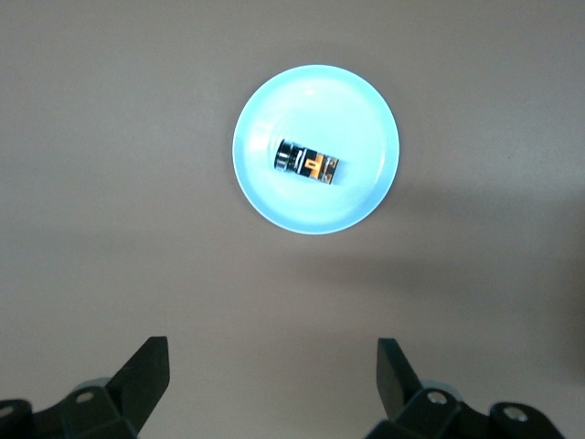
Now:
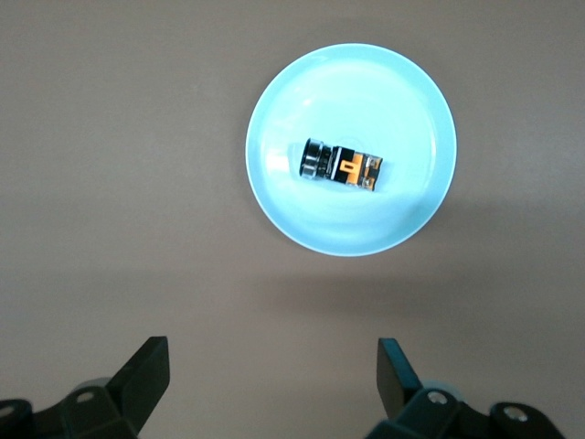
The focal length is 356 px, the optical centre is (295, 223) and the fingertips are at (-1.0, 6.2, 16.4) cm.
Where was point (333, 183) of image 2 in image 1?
[300, 176]
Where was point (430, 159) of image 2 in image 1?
[379, 161]
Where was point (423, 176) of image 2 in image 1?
[373, 175]
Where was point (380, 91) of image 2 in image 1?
[343, 104]
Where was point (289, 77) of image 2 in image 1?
[270, 88]
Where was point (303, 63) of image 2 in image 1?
[282, 78]
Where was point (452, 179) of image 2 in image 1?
[395, 177]
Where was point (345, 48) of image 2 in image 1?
[316, 69]
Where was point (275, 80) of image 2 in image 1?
[259, 90]
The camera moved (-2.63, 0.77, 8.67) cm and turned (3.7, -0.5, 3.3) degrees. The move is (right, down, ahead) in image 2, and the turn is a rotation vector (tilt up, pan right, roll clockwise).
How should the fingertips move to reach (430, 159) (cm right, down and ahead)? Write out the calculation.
Same point in image 1: (379, 161)
Lens distortion: small
With the camera's turn undone = (379, 161) rotated by (-3.7, 0.5, -3.3) degrees = (378, 180)
Disparity in x = 378 - 430 = -52 px
Pixels from centre = 378 - 295 = 83 px
Depth = (focal length · move right - pixels from centre · move ahead) / disparity = (356 · (-2.63) - 83 · 8.67) / (-52) = (-936.28 - 719.61) / (-52) = -1655.89 / (-52) = 31.8 cm
Right of the camera = (x - centre x) · depth / focal length = (430 - 295) · 31.8 / 356 = 12.1 cm
Down from the camera = (y - centre y) · depth / focal length = (159 - 223) · 31.8 / 356 = -5.7 cm
Offset = (right, down, depth) - fingertips = (12.1, -5.7, 31.8) - (-1.0, 6.2, 16.4) = (13.1, -11.9, 15.4) cm
Is that point where the fingertips would close? no
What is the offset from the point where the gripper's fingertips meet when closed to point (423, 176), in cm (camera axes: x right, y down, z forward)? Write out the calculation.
Same point in image 1: (373, 175)
Lens distortion: small
With the camera's turn undone = (373, 175) rotated by (-3.7, 0.5, -3.3) degrees = (373, 194)
Disparity in x = 373 - 423 = -50 px
Pixels from centre = 373 - 295 = 78 px
Depth = (focal length · move right - pixels from centre · move ahead) / disparity = (356 · (-2.63) - 78 · 8.67) / (-50) = (-936.28 - 676.26) / (-50) = -1612.54 / (-50) = 32.3 cm
Right of the camera = (x - centre x) · depth / focal length = (423 - 295) · 32.3 / 356 = 11.6 cm
Down from the camera = (y - centre y) · depth / focal length = (176 - 223) · 32.3 / 356 = -4.3 cm
Offset = (right, down, depth) - fingertips = (11.6, -4.3, 32.3) - (-1.0, 6.2, 16.4) = (12.6, -10.5, 15.9) cm
Is that point where the fingertips would close? no
